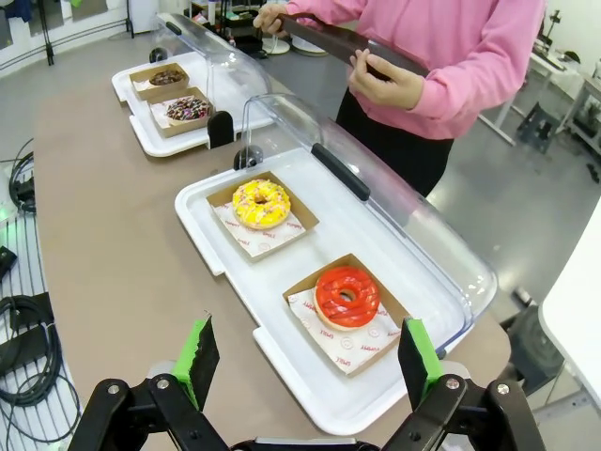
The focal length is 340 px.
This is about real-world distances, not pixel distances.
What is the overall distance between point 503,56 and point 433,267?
465 mm

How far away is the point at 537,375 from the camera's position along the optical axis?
3.238ft

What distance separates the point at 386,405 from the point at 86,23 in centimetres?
451.7

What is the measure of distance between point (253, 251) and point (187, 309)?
5.29 inches

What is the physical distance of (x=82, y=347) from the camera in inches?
15.23

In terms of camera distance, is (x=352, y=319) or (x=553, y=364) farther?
(x=553, y=364)

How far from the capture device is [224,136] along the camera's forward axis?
0.660 m

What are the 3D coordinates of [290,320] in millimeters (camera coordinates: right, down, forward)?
(-14, 119, 454)

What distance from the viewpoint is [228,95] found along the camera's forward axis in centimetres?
70.0

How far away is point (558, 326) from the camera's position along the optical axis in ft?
1.699

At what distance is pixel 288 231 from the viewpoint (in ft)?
1.806

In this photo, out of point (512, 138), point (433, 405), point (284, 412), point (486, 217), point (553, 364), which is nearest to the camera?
point (433, 405)

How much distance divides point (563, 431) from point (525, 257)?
115.2 cm

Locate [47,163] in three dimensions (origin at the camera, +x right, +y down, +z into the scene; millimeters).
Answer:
(-560, -157, 590)

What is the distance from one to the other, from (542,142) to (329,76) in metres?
2.307

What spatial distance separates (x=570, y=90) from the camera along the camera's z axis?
3.791m

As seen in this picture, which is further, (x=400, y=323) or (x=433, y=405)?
(x=400, y=323)

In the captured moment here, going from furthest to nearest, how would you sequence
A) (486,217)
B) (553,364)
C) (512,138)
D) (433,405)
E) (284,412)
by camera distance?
(512,138) → (486,217) → (553,364) → (284,412) → (433,405)

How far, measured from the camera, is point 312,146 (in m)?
0.396

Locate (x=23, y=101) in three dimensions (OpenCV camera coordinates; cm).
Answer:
(-260.0, -123.8, 223.5)

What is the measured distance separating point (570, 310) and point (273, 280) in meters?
0.624

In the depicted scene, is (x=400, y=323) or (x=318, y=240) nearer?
(x=400, y=323)

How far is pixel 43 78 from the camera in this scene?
2518mm
